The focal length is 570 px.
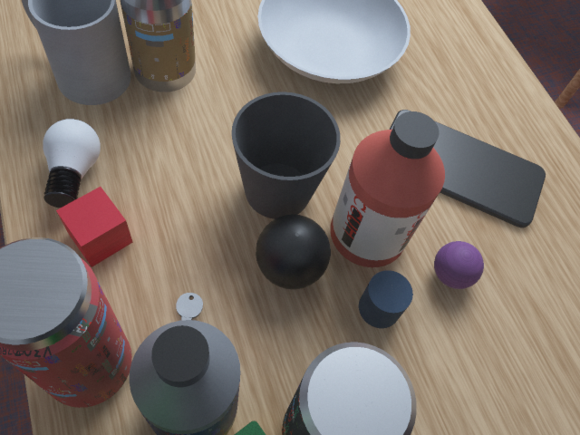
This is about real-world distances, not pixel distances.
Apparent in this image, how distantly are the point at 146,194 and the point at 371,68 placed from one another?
0.860ft

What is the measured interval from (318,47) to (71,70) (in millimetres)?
250

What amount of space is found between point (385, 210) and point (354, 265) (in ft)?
0.311

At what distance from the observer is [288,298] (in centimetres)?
46.9

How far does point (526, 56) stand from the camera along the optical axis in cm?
169.0

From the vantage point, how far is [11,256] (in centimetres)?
30.2

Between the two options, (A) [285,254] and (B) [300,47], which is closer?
(A) [285,254]

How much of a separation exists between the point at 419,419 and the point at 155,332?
0.216m

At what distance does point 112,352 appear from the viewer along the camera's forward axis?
366 millimetres

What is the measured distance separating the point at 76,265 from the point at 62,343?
4.1 centimetres

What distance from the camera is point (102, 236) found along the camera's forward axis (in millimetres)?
442

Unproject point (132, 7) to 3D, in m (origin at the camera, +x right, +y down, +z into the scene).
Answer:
(-0.131, -0.175, 0.476)

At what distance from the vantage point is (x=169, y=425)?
321mm

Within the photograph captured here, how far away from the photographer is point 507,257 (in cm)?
50.8

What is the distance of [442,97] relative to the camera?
1.946 ft

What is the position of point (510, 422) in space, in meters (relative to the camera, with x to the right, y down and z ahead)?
(0.169, 0.157, 0.438)

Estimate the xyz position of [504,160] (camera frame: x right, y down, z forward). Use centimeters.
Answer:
(20.6, -5.4, 55.0)

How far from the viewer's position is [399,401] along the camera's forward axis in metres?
0.316
